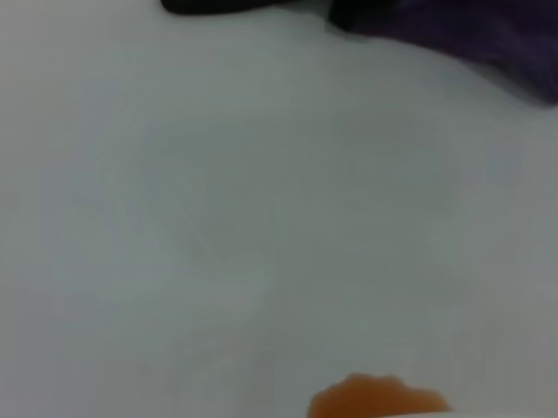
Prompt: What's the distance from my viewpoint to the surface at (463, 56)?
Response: 32.6 centimetres

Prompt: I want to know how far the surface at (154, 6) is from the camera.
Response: 35.0 centimetres

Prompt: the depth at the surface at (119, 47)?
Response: 33.7 centimetres

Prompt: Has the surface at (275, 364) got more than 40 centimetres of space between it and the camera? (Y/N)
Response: N

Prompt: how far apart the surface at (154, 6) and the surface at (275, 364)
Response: 16.2 centimetres

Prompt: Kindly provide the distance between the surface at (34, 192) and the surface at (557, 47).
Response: 18.1 centimetres

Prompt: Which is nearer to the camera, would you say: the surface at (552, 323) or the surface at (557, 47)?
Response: the surface at (552, 323)

